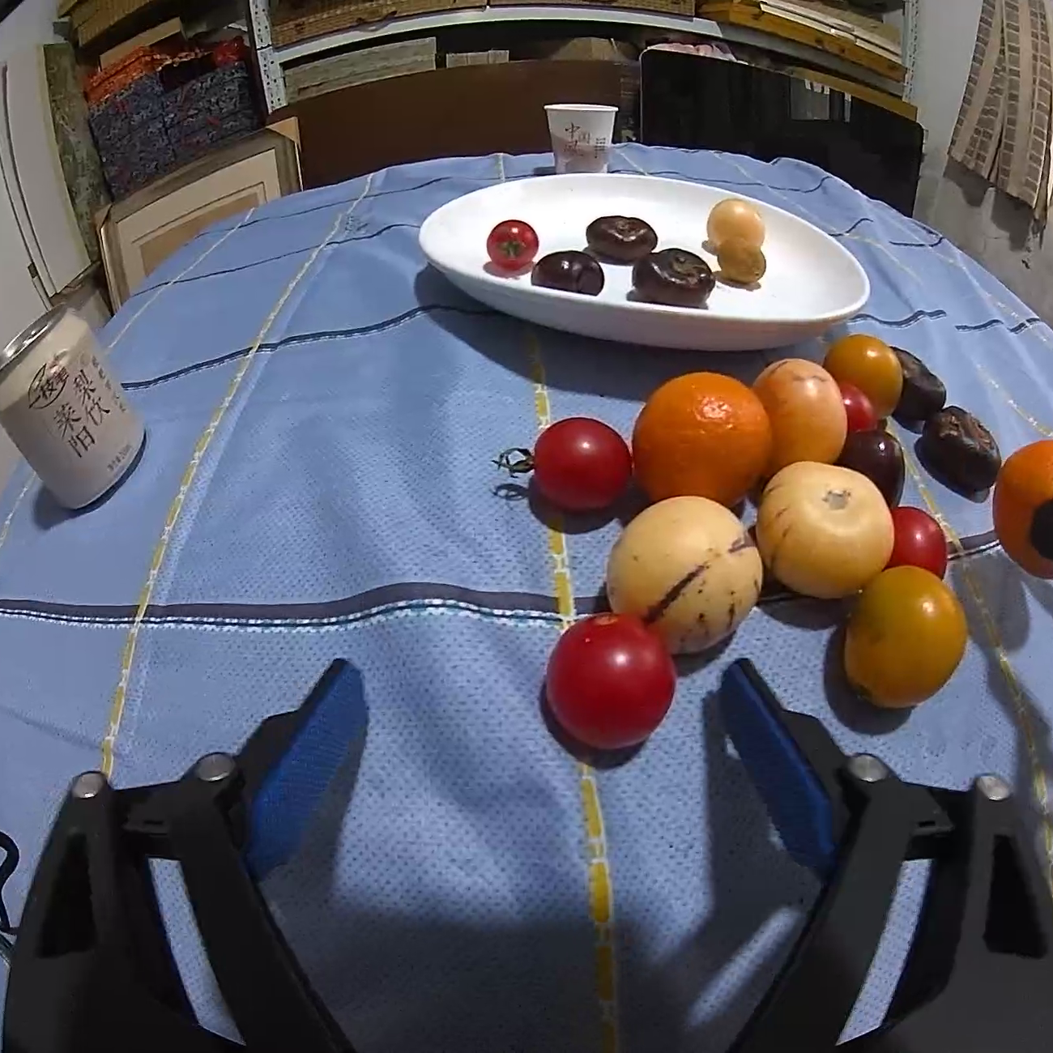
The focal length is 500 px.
Operator: Towing the red tomato at pixel column 610, row 680 and the paper cup away from the lens together, is the paper cup the trailing one?
Robot: no
Operator: Flicking between left and right images of a stereo camera here, which would appear to jump less: the paper cup or the red tomato at pixel column 610, row 680?
Robot: the paper cup
